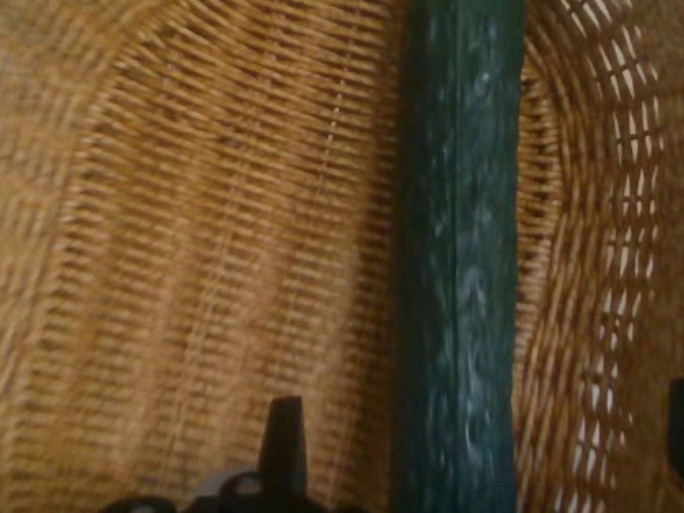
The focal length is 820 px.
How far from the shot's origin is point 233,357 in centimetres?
27.9

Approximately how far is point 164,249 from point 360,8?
10.8 centimetres

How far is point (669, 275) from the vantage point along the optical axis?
0.252 m

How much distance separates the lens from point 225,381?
0.912ft

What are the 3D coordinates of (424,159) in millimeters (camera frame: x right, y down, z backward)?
(25, -29, -252)

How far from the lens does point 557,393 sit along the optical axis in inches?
10.77

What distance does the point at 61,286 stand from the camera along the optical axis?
0.916 ft

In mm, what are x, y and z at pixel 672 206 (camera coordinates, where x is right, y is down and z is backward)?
(101, -15, -256)

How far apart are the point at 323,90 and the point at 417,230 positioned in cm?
7.0

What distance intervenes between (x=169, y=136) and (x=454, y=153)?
0.102 metres

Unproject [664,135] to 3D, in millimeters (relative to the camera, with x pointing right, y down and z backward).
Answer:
(100, -38, -261)

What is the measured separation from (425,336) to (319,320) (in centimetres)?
5.2

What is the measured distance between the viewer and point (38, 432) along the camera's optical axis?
27.5 centimetres

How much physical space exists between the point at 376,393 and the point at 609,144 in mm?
113

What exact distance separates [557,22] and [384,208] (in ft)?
0.279

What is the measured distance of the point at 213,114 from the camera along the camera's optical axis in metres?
0.289

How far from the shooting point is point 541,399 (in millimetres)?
274

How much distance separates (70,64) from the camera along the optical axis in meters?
0.281
